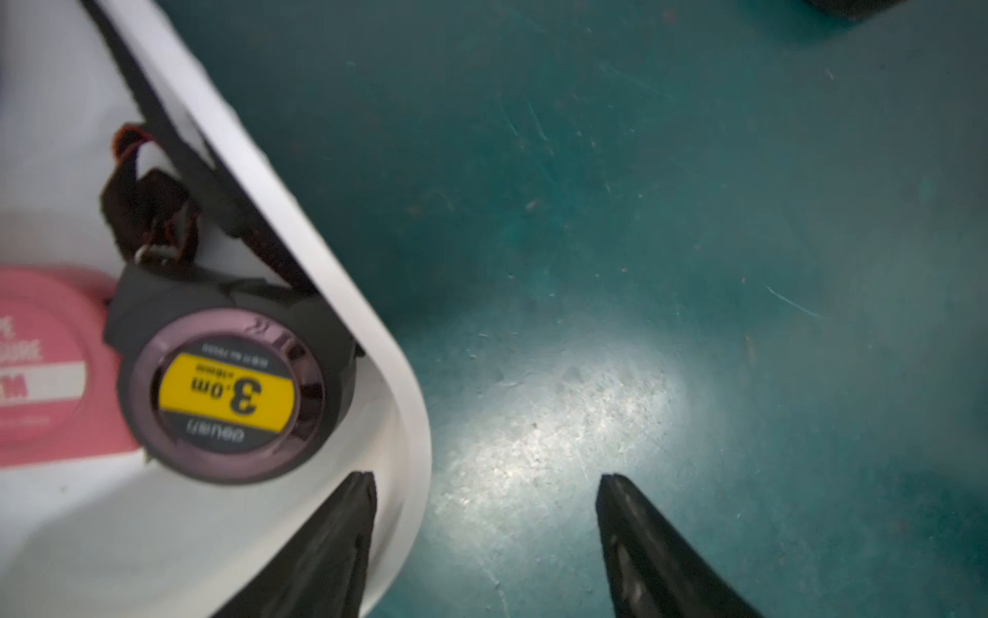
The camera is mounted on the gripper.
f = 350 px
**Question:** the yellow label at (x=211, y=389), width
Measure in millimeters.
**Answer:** 15

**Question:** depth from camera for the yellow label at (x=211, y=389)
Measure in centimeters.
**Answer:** 9.1

